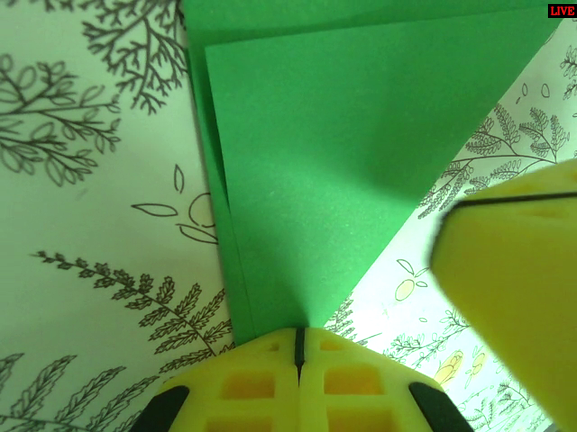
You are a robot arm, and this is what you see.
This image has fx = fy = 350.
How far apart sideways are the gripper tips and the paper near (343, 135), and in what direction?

0.9 centimetres right

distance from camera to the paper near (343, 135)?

7.7 centimetres

